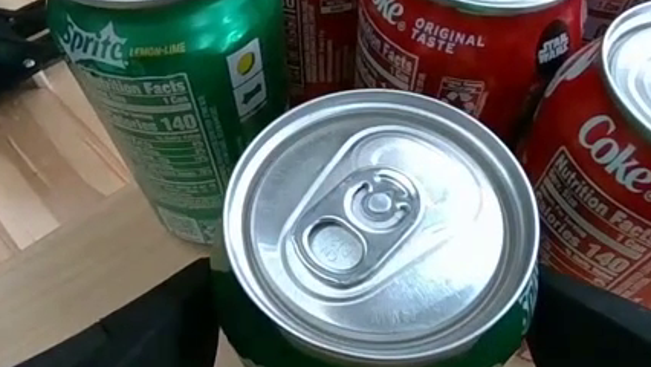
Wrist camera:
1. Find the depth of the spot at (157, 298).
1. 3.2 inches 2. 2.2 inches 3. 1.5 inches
1
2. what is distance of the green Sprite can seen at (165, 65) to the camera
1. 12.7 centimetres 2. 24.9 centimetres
1
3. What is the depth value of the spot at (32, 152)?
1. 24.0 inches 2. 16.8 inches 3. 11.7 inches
2
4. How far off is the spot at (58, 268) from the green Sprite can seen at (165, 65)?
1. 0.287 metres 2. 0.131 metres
2
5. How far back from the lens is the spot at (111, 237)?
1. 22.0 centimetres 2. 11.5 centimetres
1
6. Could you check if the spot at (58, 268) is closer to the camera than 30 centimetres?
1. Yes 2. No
1
